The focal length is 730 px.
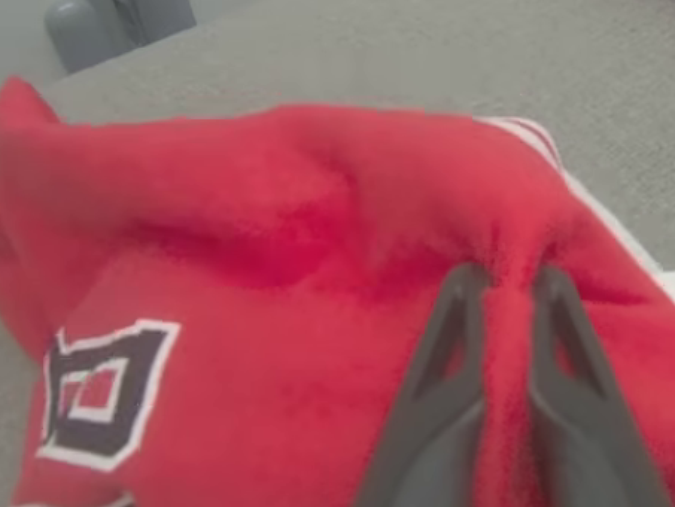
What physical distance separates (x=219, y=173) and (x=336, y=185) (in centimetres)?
2.4

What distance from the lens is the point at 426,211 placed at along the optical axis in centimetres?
12.2

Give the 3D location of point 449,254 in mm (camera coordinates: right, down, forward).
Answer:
(18, 0, 120)

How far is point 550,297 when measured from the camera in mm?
95

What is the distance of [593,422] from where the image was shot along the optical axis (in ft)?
0.241

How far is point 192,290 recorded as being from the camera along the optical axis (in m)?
0.148

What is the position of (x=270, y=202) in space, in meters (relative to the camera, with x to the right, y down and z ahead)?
(-0.012, -0.010, 0.144)

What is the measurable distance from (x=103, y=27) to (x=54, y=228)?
52.0cm

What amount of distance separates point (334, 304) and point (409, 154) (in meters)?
0.030

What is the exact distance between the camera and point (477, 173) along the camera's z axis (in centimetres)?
11.8

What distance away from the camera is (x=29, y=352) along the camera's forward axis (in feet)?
0.744

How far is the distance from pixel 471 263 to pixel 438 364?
2.2 centimetres

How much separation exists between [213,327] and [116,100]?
0.668ft

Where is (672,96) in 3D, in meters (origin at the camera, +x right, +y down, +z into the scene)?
(0.134, -0.064, 0.274)

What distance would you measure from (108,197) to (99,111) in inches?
6.46

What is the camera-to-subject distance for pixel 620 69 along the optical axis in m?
0.288

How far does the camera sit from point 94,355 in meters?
0.147

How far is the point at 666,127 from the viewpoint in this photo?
0.860ft
